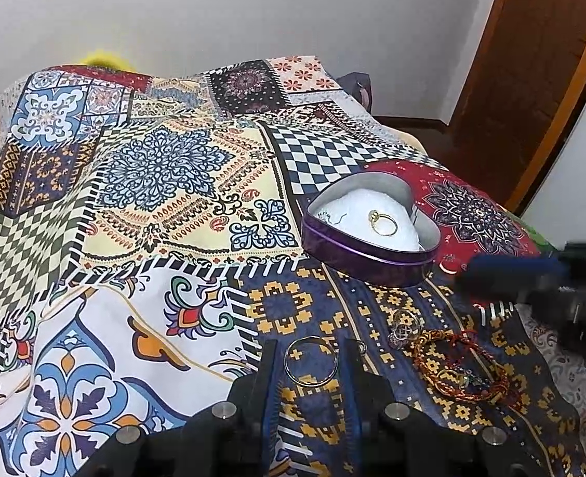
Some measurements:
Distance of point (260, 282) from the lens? Depth: 0.213 meters.
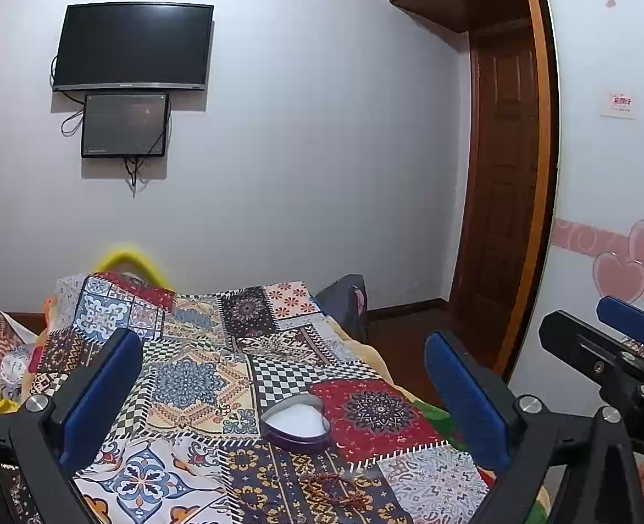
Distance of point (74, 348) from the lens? Depth: 0.538 meters.
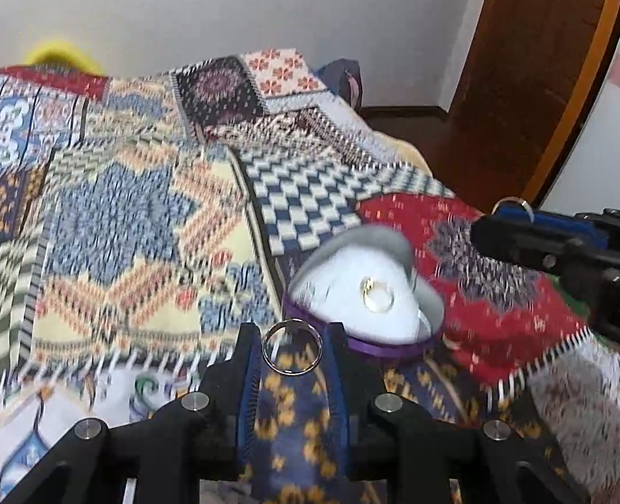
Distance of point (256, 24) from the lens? Depth: 1.191 meters.
